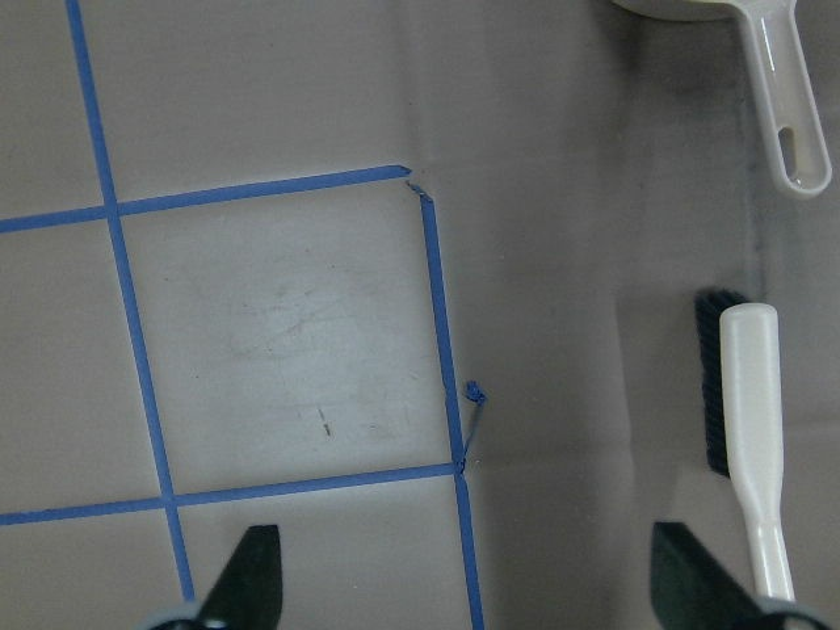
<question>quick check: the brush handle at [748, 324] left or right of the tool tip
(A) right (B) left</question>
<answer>A</answer>
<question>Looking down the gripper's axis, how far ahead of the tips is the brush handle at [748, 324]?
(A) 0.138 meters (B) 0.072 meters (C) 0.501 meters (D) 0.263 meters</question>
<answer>D</answer>
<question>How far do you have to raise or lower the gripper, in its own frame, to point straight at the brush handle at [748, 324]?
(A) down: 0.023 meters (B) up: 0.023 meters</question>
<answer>B</answer>
